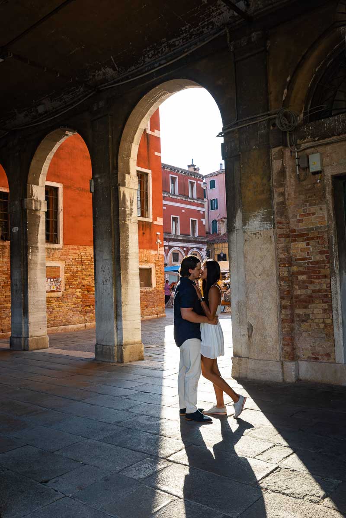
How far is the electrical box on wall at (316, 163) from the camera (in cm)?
592.6
